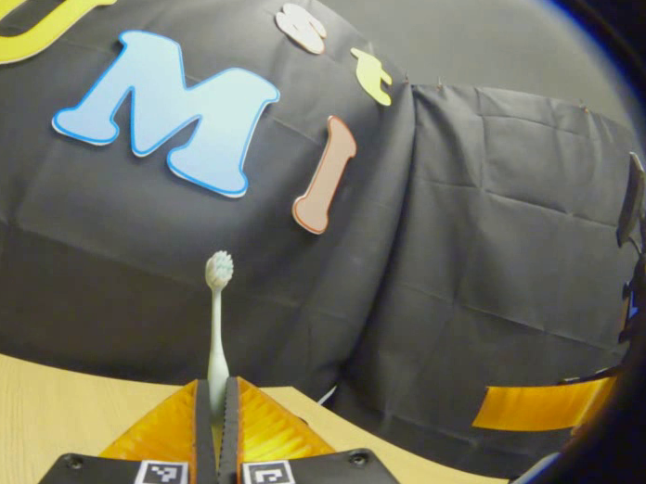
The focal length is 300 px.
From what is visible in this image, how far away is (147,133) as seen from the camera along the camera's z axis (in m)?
0.477

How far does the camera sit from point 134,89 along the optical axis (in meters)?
0.438

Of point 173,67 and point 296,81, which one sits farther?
point 296,81

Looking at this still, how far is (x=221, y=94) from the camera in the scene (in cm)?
58.8

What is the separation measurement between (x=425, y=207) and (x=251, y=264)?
77.1cm

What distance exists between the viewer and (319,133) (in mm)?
831

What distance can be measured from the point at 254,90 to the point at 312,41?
15.82 inches

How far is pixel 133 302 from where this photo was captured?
48.0 centimetres

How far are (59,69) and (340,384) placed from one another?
1340 mm

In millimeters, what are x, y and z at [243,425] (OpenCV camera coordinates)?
(-22, 76, 87)

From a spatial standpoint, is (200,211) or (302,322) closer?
(200,211)

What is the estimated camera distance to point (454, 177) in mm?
1152

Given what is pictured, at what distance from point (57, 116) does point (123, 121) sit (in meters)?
0.139

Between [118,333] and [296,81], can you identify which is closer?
[118,333]

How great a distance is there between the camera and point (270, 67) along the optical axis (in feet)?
2.251

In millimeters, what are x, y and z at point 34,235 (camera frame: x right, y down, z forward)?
(-477, -19, 325)

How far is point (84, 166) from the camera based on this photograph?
388mm
